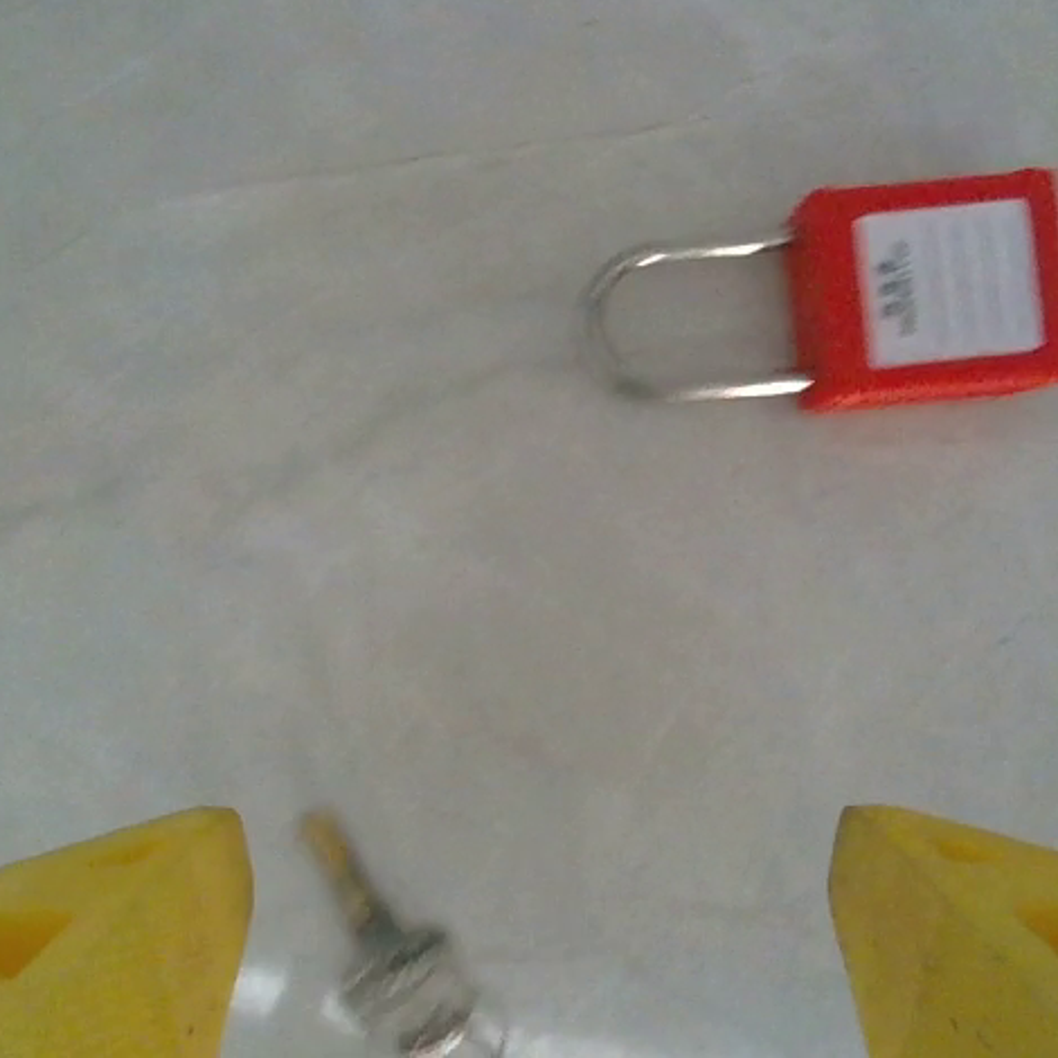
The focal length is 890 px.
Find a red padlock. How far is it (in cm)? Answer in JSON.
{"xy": [939, 289], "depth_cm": 15.5}
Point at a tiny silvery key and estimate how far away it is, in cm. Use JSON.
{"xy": [377, 948], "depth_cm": 17.6}
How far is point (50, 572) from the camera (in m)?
0.177
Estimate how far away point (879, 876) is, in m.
0.082
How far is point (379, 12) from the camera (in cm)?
17.6
